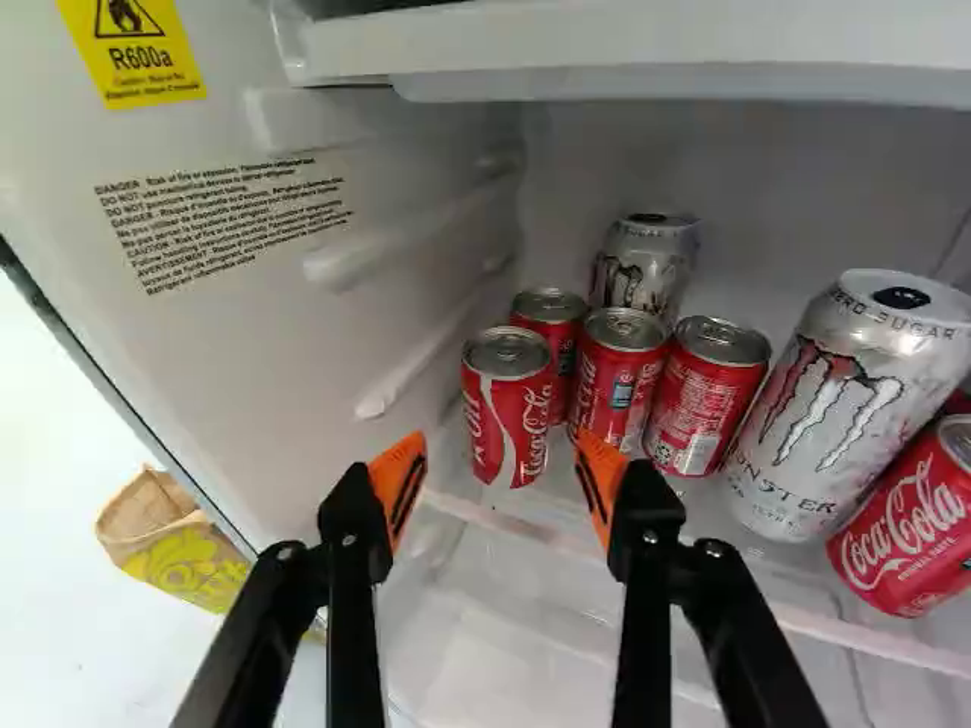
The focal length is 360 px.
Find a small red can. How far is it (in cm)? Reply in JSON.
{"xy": [507, 372], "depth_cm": 20.2}
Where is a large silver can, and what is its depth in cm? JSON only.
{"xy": [877, 352], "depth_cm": 14.7}
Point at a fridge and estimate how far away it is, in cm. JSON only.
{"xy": [264, 228], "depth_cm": 13.4}
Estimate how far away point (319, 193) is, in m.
0.15
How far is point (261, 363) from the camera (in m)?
0.14
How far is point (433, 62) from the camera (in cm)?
11.0
